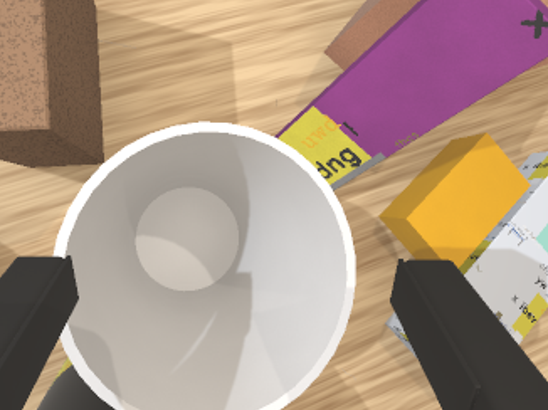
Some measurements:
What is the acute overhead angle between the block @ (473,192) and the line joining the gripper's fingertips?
approximately 43 deg
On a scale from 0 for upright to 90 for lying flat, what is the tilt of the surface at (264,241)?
approximately 7 deg
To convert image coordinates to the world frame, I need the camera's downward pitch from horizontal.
approximately 74 deg
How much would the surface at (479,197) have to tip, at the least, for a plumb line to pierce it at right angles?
approximately 0 deg
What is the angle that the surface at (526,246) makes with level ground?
approximately 0 deg
